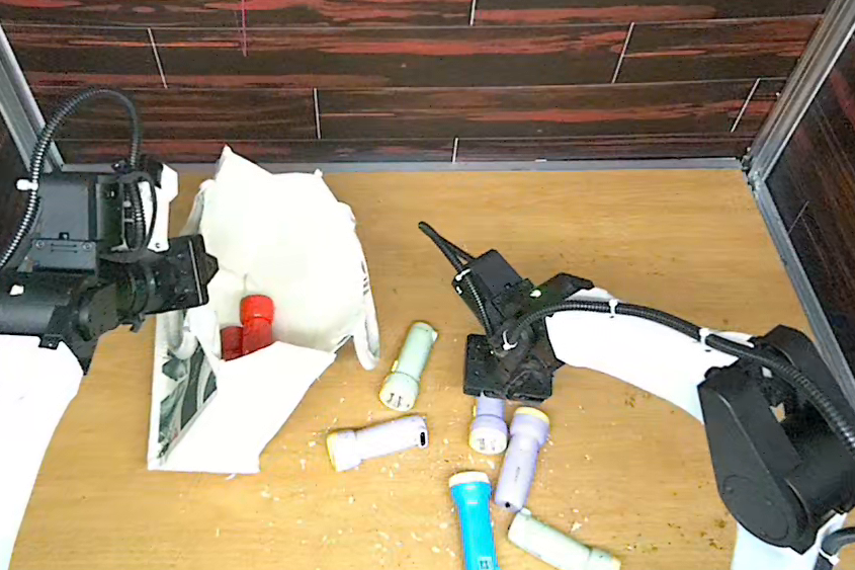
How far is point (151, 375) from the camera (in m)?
0.918
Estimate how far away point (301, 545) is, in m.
0.851
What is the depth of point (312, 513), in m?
0.870
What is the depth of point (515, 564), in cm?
83.1
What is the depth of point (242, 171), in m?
0.838
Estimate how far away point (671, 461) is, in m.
0.911
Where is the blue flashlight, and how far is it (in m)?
(474, 493), 0.853 m
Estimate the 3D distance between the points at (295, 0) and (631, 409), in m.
0.688
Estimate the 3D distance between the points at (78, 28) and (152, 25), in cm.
11.1
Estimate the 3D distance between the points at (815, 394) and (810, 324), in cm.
65.5
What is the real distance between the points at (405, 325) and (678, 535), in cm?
41.0
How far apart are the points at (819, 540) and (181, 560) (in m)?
0.636
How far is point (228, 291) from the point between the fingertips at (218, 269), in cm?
24.4
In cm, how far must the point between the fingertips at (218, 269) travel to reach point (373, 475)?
32.7
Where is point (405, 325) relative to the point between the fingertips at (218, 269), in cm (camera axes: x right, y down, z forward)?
20.6, 8.6, 24.0
